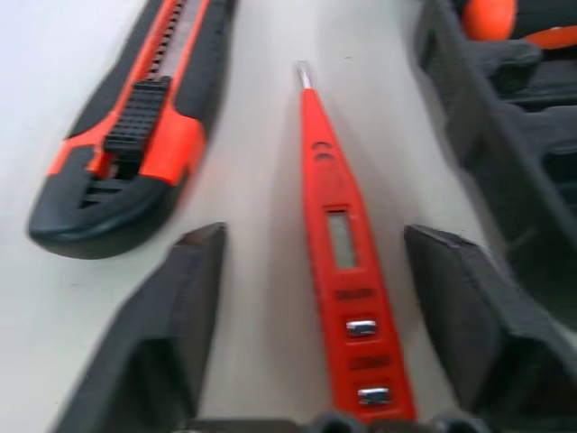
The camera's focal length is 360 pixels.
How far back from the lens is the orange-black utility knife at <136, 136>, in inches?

That's 3.9 in.

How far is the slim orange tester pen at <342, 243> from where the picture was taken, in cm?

Its depth is about 9.1 cm.

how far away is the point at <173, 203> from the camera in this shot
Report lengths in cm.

About 9.8 cm.

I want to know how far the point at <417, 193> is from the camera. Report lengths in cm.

It's about 10.6 cm away.

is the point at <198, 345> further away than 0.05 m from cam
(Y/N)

Y.

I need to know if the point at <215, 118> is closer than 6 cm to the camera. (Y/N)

N.

